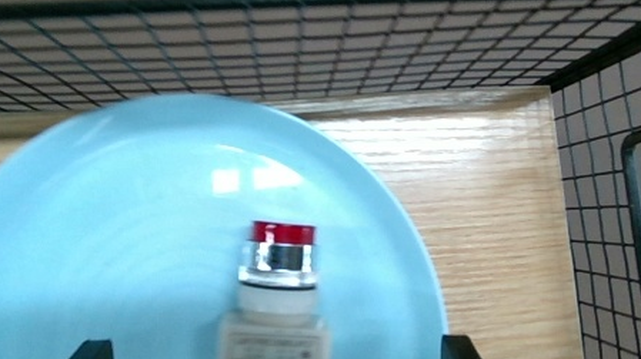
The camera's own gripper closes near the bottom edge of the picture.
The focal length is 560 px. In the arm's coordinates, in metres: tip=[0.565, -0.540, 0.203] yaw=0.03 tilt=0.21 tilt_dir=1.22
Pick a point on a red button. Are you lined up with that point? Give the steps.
Red button: at (270, 356)
Where the gripper would land: (279, 327)
Offset right in the picture ≈ -0.003 m
Offset up in the picture ≈ -0.009 m
Picture right, in the arm's axes = (cos(yaw), sin(yaw)) = (cos(0.03), sin(0.03)) = (1.000, 0.030)
Picture up, in the arm's axes = (-sin(yaw), cos(yaw)) = (-0.030, 1.000)
Move = offset right × picture right + offset up × picture up = -0.003 × (1.000, 0.030) + (-0.009) × (-0.030, 1.000) = (-0.003, -0.009) m
New position = tip + move = (0.565, -0.540) + (-0.003, -0.009) = (0.562, -0.549) m
Length of the move = √((-0.003)² + (-0.009)²) = 0.009 m
Lined up (within 0.02 m)? 0.009 < 0.02, so yes
